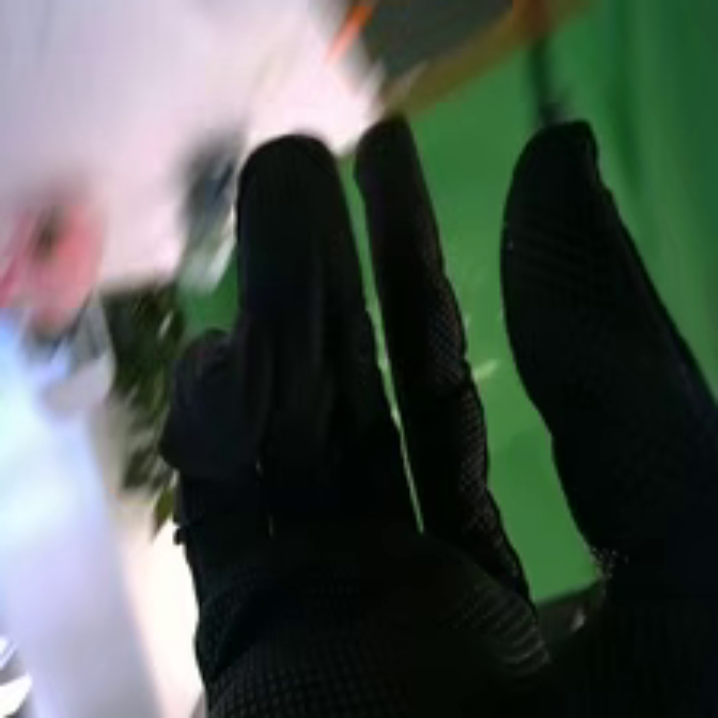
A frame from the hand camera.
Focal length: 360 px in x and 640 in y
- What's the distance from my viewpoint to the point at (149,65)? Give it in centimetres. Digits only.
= 15.3
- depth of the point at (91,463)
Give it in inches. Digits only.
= 96.7
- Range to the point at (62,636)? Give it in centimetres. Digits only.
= 256.0
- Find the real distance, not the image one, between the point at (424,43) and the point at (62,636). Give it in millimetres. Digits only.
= 3407
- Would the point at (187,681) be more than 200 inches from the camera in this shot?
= no
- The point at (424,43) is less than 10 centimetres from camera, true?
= no
